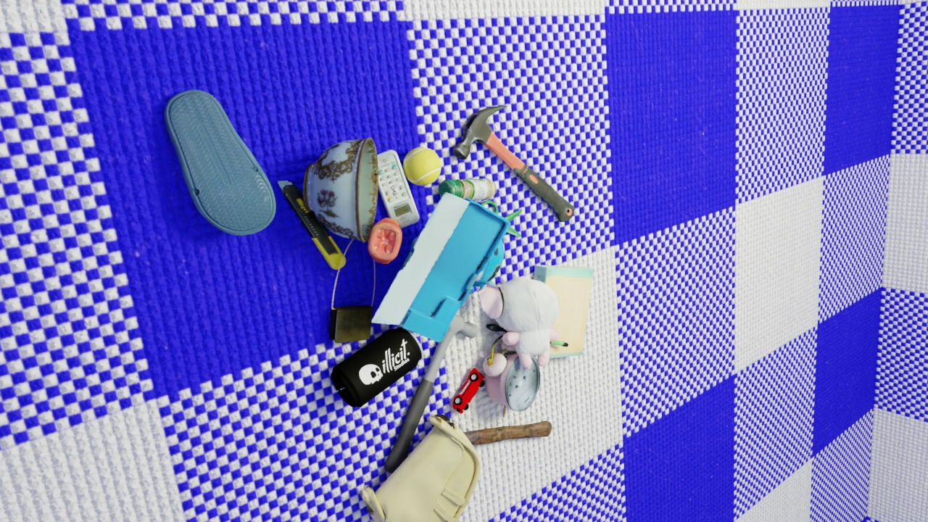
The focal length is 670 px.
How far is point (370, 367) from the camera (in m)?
1.09
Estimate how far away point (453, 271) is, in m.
1.15
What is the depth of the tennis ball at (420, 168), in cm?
113.1
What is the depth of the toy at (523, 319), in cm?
129.5
